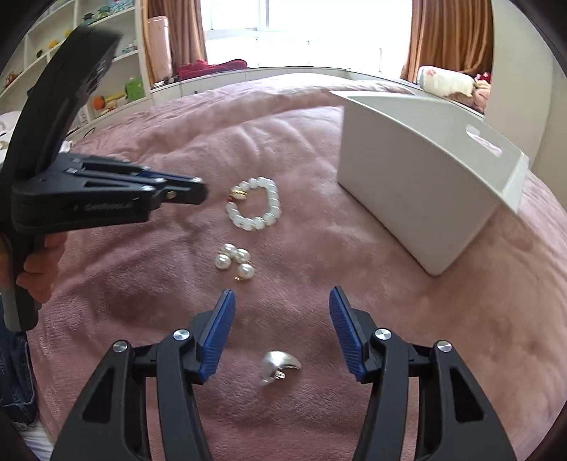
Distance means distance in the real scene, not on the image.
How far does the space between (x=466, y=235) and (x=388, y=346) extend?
10.5 cm

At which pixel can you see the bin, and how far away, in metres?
(425,177), 0.126 metres

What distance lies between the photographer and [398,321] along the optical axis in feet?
0.427

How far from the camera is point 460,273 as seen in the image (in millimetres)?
146

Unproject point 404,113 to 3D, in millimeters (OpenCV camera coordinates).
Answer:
(152, -154, 211)

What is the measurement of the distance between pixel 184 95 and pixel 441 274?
5.407 feet

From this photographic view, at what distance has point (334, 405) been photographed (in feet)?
0.328

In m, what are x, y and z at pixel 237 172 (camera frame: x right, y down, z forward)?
(-0.053, -0.072, 0.238)

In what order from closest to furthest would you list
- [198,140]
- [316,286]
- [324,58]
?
[316,286] < [198,140] < [324,58]

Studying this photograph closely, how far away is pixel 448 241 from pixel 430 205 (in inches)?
1.21

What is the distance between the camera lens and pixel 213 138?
29.4 cm

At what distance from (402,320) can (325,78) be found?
1.075 m

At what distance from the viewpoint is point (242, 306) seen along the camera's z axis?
14.8 centimetres

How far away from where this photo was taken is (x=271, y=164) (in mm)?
248

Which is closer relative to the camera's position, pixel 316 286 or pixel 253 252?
pixel 316 286

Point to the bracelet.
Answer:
[255,207]

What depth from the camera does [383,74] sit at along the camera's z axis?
1629 mm

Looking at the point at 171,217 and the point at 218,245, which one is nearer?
the point at 218,245

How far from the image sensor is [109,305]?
0.453 ft
